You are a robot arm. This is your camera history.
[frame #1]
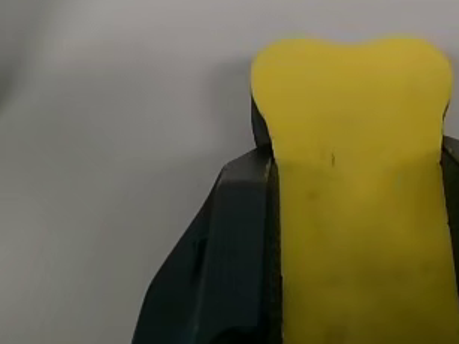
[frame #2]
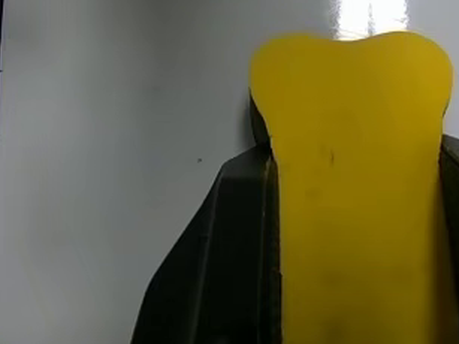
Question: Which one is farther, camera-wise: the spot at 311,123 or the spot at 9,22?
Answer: spot at 9,22

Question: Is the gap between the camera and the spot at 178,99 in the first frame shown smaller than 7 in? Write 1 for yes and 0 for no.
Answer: 1

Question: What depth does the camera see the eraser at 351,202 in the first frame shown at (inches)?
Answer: 3.4

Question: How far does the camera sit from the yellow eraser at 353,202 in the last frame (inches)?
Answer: 3.4

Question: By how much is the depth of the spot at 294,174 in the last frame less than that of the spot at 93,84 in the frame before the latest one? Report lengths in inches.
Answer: 0.8

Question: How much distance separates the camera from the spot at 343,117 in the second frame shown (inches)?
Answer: 3.6

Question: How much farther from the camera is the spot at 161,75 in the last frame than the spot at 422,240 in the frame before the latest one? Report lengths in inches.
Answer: 1.4

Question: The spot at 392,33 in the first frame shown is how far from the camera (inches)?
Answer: 4.4

